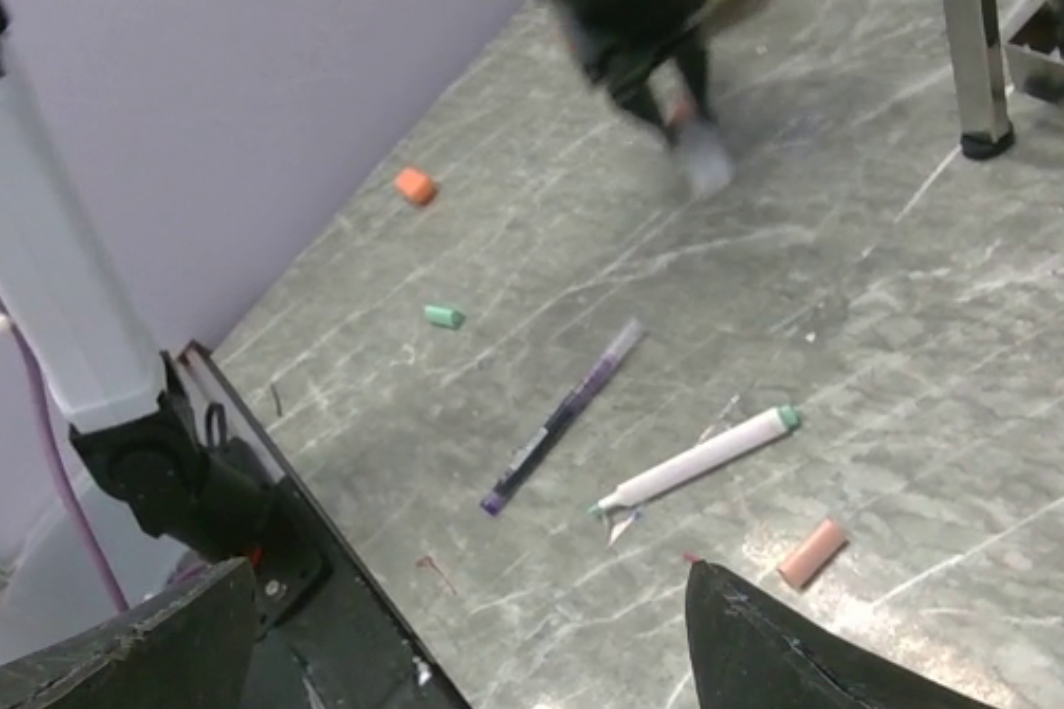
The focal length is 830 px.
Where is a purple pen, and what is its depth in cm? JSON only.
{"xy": [529, 456], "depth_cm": 47.9}
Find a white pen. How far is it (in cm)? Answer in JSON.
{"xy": [773, 424], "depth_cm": 39.7}
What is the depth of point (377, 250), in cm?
71.2
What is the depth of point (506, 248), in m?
0.604
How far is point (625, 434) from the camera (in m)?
0.456
